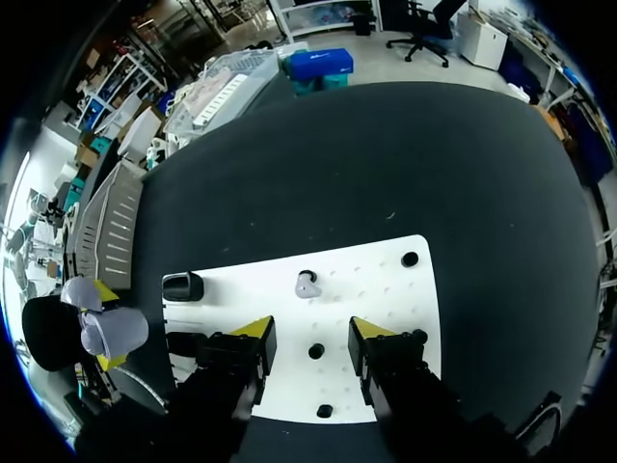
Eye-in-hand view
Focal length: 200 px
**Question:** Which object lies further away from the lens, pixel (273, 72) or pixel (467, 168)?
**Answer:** pixel (273, 72)

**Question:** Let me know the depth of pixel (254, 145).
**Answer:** 22.9 centimeters

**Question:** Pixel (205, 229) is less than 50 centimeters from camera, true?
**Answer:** yes

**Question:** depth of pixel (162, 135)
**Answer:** 105.0 centimeters

